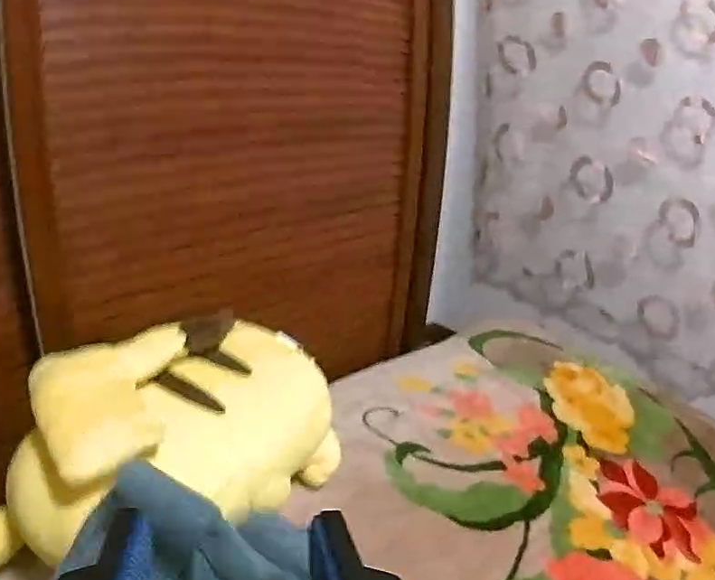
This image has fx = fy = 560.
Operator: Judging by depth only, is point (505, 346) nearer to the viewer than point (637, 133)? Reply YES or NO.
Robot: YES
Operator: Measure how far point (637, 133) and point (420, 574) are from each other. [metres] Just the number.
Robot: 1.50
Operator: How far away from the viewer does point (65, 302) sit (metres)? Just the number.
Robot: 0.67
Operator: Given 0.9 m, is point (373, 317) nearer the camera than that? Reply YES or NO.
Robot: NO
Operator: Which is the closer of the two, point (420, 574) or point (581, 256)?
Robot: point (420, 574)
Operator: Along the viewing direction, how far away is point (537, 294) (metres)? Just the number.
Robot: 1.91
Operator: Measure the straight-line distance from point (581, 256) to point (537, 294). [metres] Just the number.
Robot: 0.22
